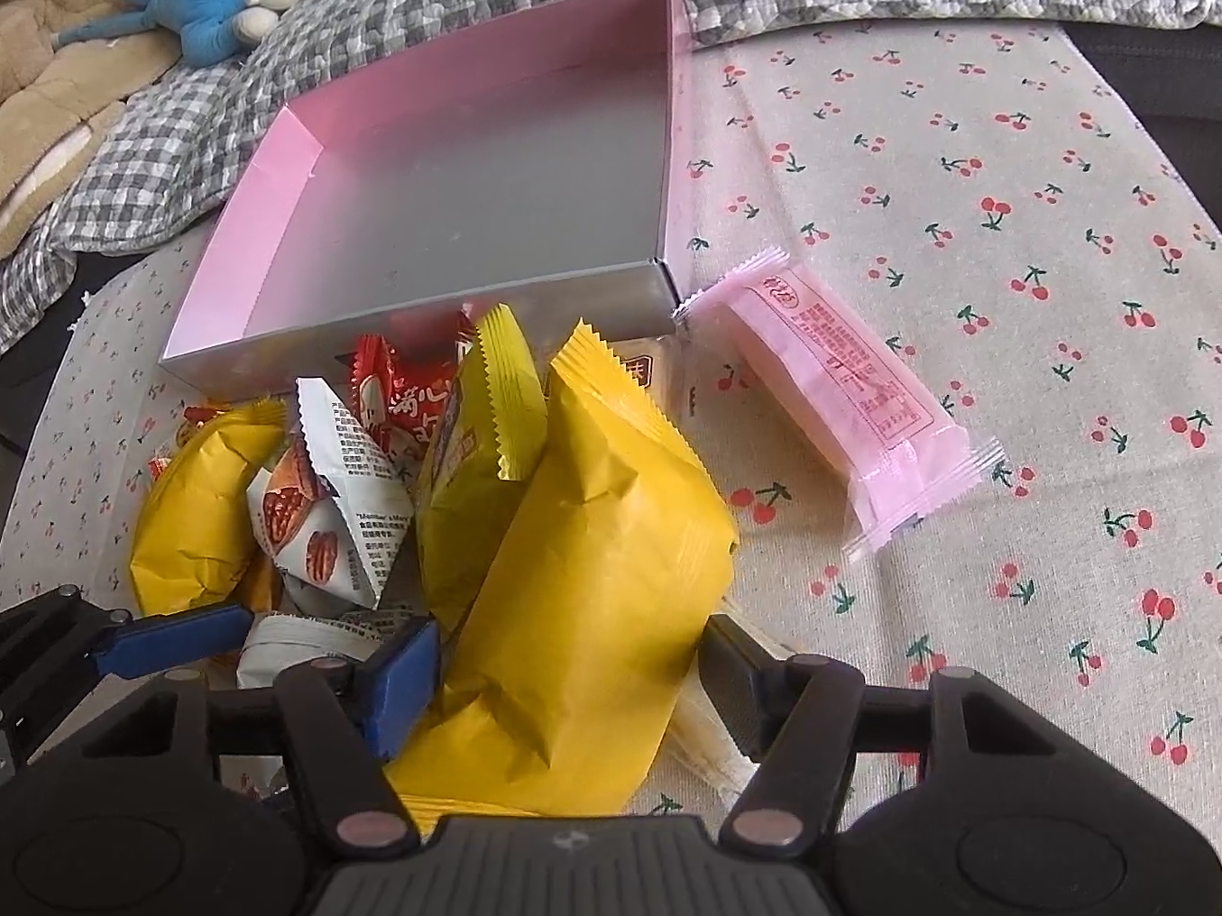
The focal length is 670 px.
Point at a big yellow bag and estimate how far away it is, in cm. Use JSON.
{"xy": [611, 570], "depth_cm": 12.0}
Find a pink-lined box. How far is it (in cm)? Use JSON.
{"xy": [510, 159], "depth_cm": 30.0}
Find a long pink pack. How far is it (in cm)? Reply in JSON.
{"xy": [901, 455], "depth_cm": 15.8}
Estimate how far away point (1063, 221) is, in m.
0.19
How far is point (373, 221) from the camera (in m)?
0.32
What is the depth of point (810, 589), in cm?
17.6
